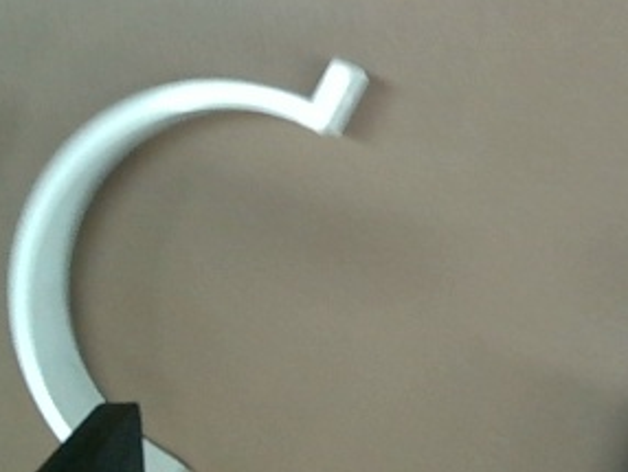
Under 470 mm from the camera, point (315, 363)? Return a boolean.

True

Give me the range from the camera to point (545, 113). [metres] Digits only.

0.300

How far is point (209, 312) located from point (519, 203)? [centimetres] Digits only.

12.9

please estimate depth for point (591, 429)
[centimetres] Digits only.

31.5

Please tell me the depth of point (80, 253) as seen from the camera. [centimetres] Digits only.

36.1

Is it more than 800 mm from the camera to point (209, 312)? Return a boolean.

False

